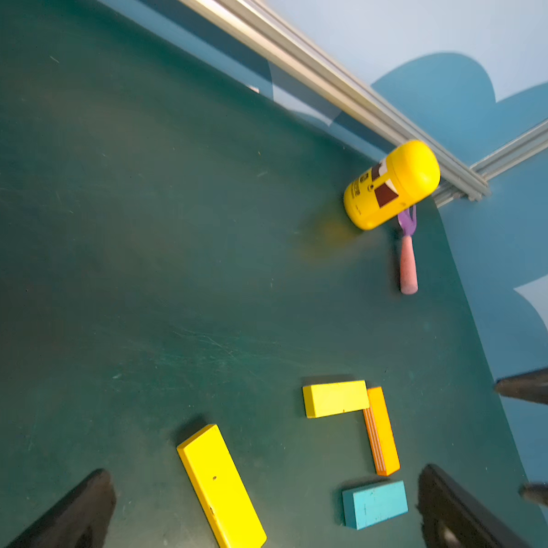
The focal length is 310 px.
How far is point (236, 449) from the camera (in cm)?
24.5
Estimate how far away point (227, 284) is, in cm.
28.4
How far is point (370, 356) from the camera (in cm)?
38.2
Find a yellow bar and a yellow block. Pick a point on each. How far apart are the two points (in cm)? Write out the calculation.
Yellow bar: pixel (376, 415), depth ~ 34.0 cm
Yellow block: pixel (205, 457), depth ~ 21.7 cm
Difference in the image plane ~ 16.6 cm
Depth difference = 34.0 - 21.7 = 12.3 cm
Straight-line distance = sqrt(difference in the image plane**2 + depth difference**2) = sqrt(16.6**2 + 12.3**2) = 20.7 cm
